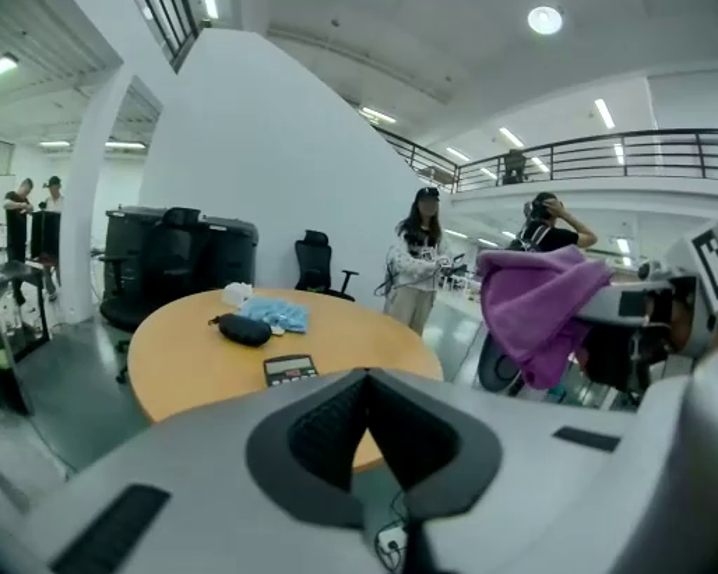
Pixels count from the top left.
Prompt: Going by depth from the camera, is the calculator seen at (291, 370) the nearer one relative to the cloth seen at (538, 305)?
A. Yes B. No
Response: B. No

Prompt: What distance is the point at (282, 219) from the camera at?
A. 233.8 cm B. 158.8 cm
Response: A. 233.8 cm

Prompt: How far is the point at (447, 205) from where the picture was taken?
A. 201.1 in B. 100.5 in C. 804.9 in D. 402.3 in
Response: A. 201.1 in

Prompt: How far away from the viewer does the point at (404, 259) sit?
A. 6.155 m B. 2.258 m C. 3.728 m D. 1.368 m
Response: D. 1.368 m

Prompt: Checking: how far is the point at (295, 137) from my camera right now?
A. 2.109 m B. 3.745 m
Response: A. 2.109 m

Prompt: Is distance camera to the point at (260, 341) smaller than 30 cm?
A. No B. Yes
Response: A. No

